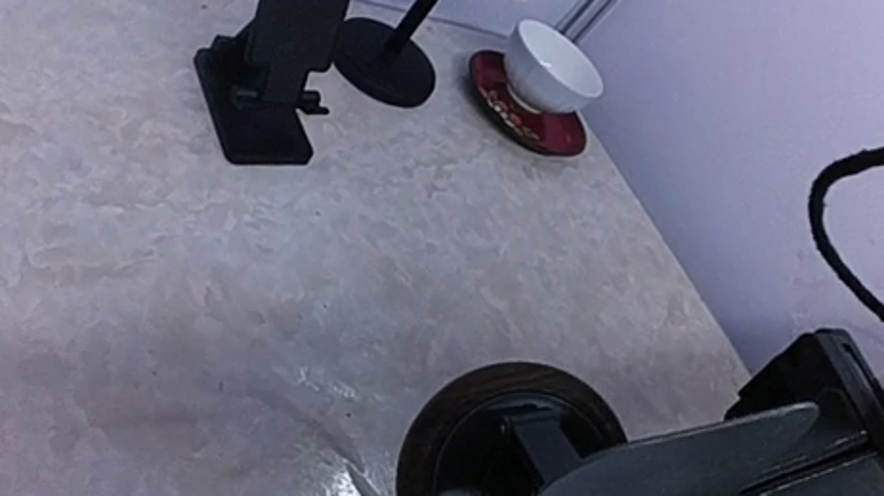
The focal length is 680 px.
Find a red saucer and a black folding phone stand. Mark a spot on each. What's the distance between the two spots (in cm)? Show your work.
Red saucer: pixel (554, 136), depth ≈ 72.0 cm
Black folding phone stand: pixel (254, 71), depth ≈ 42.1 cm
Gap across the image ≈ 20.8 cm
Depth gap = 72.0 - 42.1 = 29.9 cm
Total distance = √(gap across the image² + depth gap²) = √(20.8² + 29.9²) = 36.4 cm
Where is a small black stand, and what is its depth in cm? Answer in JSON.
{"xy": [380, 60], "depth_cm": 59.1}
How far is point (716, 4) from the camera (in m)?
0.802
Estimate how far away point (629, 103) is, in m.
0.894
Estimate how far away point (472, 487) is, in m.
0.219
